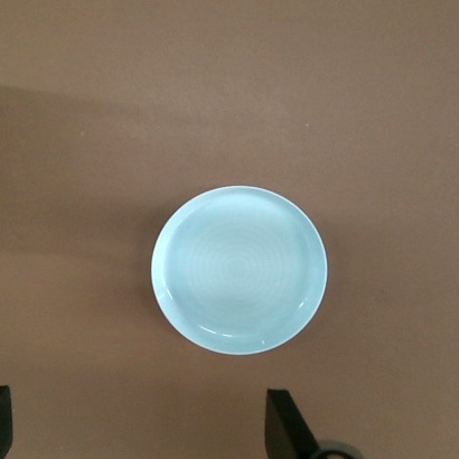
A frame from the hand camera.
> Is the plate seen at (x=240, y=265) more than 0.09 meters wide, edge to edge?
Yes.
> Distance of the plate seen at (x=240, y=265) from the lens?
47.4 centimeters.
